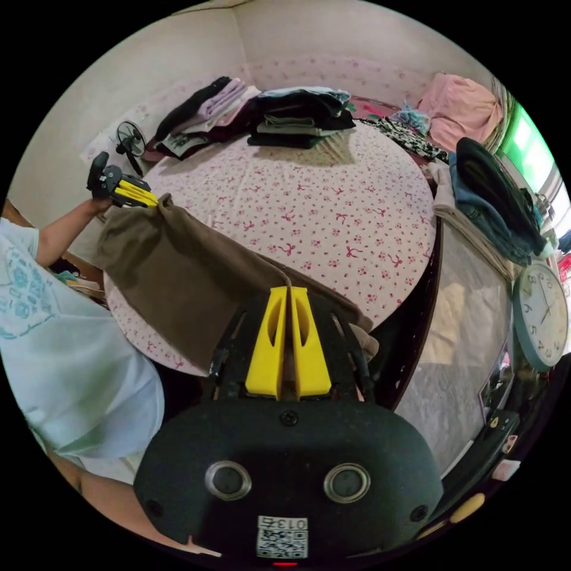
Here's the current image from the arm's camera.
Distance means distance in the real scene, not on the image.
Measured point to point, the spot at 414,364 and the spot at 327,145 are 26.0 inches apart.
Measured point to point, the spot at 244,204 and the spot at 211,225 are 3.7 inches apart.
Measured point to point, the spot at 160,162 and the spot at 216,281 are 37.4 inches apart.
